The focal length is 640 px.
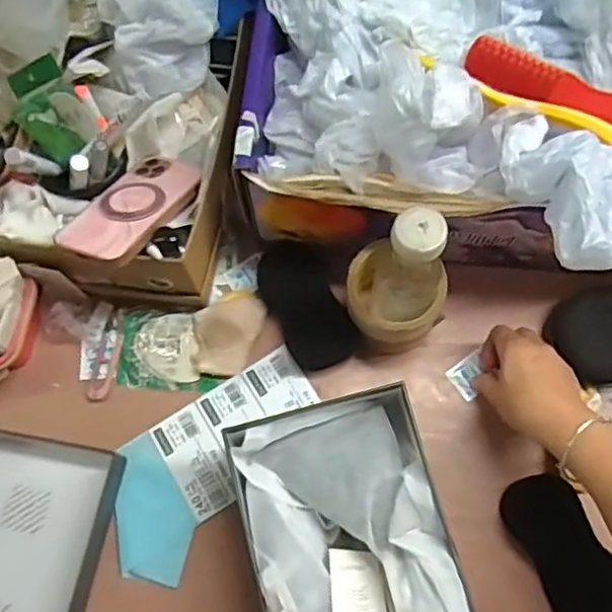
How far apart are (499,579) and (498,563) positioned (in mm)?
12

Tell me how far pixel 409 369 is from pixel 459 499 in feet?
0.419

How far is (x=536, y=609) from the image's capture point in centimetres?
54.7

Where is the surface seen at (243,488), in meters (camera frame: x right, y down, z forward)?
(-0.052, 0.153, 0.532)

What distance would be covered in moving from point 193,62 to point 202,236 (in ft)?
0.632

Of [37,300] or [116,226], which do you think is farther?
[37,300]

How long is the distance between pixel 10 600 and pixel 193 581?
160 millimetres

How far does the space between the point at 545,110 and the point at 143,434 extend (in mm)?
452

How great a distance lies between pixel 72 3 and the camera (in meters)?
0.623

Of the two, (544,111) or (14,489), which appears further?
(14,489)

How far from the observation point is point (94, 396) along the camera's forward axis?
2.003ft

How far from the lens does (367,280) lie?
0.562 m

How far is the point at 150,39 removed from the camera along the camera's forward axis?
1.960 ft

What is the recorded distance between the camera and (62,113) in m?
0.564

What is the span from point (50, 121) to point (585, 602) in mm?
620

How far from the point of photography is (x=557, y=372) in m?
0.526

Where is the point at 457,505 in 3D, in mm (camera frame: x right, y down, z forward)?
(137, 180, 574)

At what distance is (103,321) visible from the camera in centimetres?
64.0

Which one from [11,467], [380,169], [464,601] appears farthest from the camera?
[11,467]

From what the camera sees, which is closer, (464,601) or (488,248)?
(464,601)

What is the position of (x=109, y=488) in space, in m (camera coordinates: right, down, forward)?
(-0.174, 0.162, 0.564)

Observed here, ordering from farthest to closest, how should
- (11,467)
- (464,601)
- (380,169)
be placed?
(11,467), (380,169), (464,601)

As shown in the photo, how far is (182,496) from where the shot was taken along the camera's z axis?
0.579 metres
